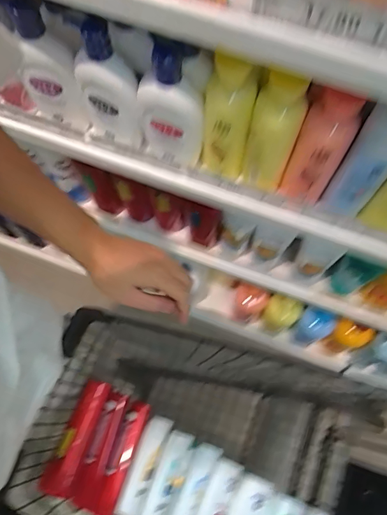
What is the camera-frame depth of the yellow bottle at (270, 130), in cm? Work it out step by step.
Opposite edges: (292, 74), (254, 187)
Physical size parallel to the image plane ≈ 14.9 cm
Size in the image = √((292 - 254)² + (187 - 74)²) = 119 px
Focal length ≈ 420 px
Distance from the camera = focal length × physical size / size in the image = 420 × 14.9 / 119 = 52.6 cm
